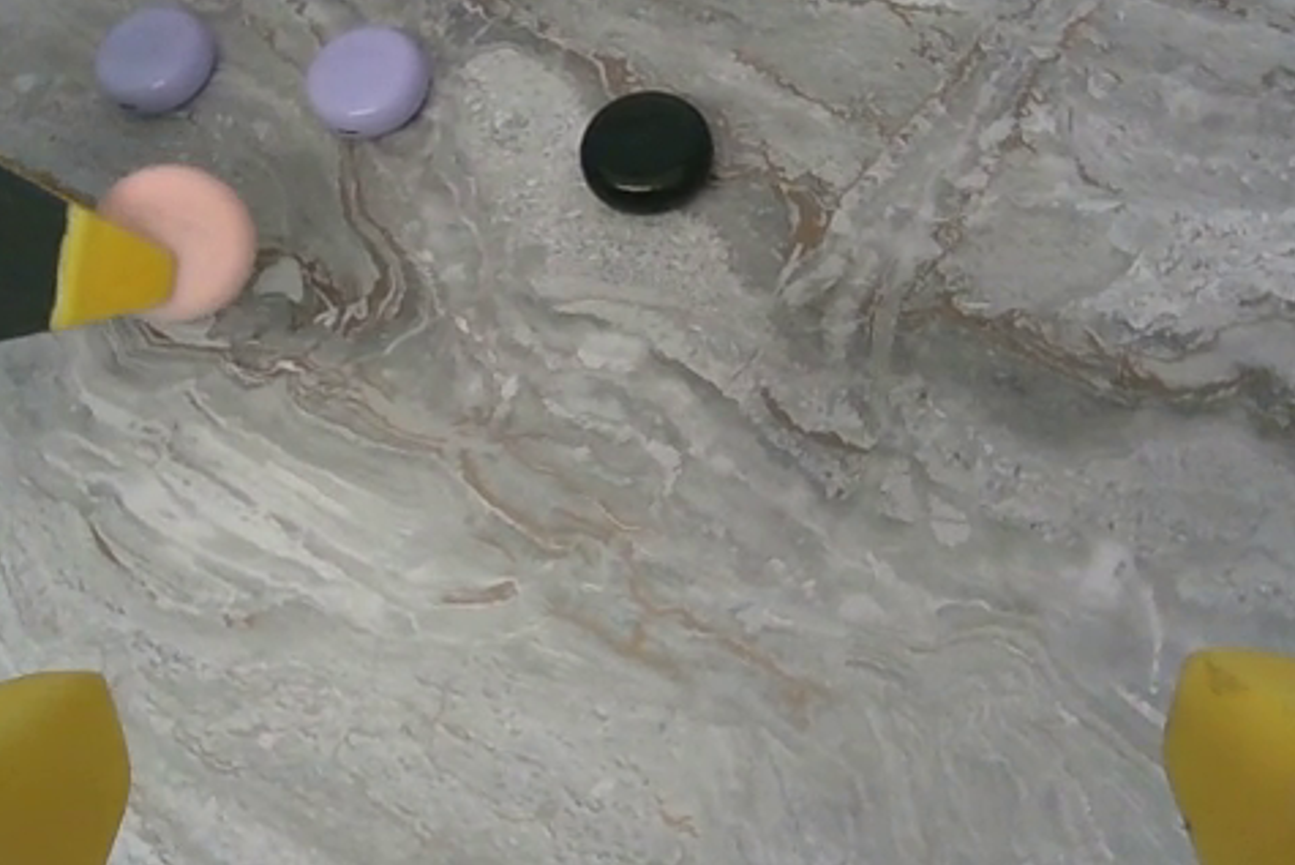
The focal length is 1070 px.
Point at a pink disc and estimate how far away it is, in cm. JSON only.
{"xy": [184, 211], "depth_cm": 33.1}
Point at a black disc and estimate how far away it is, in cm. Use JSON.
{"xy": [644, 143], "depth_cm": 38.7}
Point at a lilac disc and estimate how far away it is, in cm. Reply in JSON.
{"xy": [366, 83], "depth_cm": 42.0}
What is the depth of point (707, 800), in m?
0.304
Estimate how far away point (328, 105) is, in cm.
42.0
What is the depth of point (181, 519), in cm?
36.8
